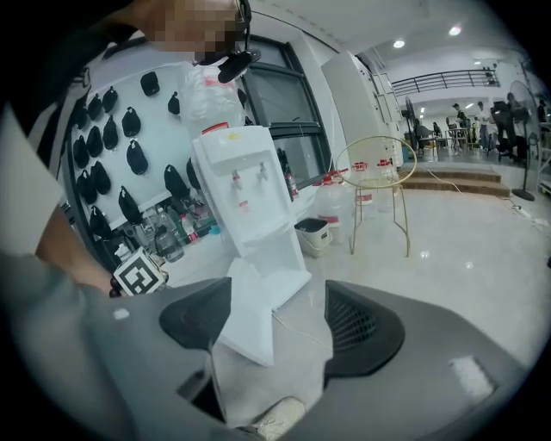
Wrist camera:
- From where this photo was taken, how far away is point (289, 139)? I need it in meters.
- Around 1.413 m.
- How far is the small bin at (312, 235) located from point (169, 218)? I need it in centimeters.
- Approximately 97.9 cm.
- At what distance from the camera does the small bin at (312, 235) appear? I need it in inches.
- Depth: 32.7 in.
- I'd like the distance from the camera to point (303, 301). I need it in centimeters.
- Somewhere near 62.6 cm.
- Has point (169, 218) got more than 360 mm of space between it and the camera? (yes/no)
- yes
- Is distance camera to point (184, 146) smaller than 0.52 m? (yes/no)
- no
